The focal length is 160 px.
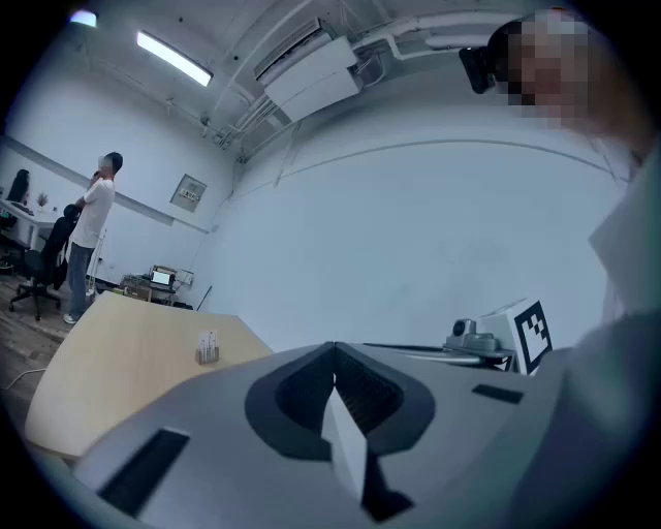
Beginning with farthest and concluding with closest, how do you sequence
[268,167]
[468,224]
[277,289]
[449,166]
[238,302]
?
[268,167] → [238,302] → [277,289] → [449,166] → [468,224]

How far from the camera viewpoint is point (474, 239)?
46.8 centimetres

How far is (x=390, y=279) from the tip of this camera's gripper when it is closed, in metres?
0.554

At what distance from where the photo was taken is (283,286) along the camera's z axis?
94.2 cm

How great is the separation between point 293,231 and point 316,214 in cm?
20.3

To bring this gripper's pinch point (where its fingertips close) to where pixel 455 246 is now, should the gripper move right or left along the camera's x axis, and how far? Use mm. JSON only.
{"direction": "right", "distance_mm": 470}

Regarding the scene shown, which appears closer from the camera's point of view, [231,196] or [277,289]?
[277,289]

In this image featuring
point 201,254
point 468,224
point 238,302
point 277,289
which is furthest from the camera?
point 201,254

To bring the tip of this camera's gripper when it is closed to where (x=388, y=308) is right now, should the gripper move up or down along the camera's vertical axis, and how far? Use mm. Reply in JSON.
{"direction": "down", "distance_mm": 115}

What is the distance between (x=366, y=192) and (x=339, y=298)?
582 mm

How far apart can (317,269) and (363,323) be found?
370mm

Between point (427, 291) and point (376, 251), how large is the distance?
272mm

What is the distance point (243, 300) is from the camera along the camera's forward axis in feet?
3.862

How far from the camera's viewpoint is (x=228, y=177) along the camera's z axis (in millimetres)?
2304

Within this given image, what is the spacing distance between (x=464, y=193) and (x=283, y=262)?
1060mm

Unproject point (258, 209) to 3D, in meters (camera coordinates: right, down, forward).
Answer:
(-0.755, -0.588, 1.483)

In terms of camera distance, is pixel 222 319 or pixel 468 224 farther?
pixel 222 319

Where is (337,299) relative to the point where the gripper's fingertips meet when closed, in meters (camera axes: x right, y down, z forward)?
(0.019, 0.103, 0.609)

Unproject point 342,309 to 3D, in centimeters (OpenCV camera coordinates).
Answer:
(5.0, 19.9, 69.0)

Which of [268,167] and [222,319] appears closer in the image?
[222,319]

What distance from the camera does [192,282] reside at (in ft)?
7.364

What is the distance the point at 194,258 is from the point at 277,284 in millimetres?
2340

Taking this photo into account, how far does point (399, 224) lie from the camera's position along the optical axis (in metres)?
0.656

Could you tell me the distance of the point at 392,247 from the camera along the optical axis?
64.4 cm

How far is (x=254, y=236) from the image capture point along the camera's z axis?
135.8 cm

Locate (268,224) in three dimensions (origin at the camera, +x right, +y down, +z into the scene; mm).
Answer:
(-548, -355, 1271)

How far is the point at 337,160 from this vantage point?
3.352ft
